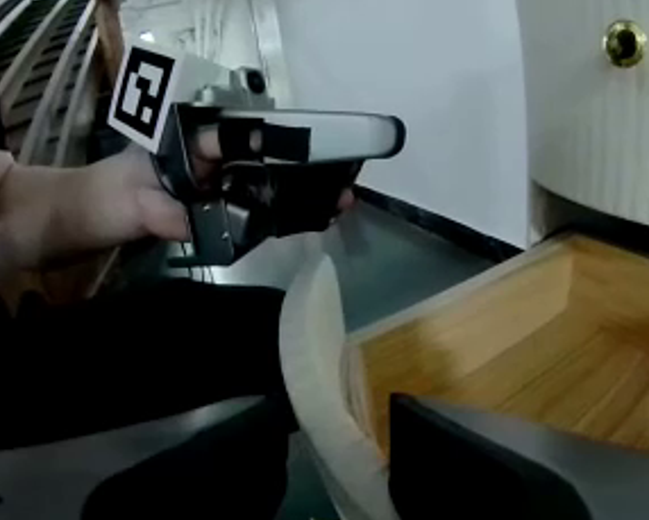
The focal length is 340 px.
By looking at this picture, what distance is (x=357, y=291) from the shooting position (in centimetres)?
118.4

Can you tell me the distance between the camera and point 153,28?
14.086 ft

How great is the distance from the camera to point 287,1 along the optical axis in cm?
219.0

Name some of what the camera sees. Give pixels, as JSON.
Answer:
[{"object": "drawer", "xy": [591, 341]}]

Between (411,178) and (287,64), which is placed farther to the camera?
(287,64)

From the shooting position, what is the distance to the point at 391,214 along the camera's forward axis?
5.522 feet

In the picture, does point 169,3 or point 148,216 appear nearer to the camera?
point 148,216

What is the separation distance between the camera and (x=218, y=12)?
4.267 meters

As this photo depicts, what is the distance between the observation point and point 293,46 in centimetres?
238.0

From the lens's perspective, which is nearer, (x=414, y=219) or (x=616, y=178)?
(x=616, y=178)

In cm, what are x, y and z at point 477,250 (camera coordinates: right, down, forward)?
(53.5, -2.7, 113.0)

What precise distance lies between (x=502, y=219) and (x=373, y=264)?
20.20 inches

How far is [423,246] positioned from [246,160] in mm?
1194

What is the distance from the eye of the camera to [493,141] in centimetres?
90.3

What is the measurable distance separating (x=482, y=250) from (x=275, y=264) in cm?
89.1

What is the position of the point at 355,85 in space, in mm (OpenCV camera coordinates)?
(154, -907, 1636)

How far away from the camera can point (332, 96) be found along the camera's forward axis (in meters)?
1.966

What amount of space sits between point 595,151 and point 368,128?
16.7 centimetres
